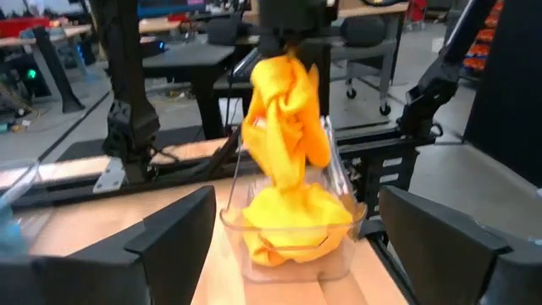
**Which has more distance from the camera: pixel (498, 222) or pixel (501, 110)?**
pixel (501, 110)

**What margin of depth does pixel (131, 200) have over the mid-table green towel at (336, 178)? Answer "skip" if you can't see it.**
skip

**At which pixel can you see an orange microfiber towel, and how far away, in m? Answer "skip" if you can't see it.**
(284, 119), 0.31 meters

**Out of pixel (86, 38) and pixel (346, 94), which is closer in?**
pixel (346, 94)

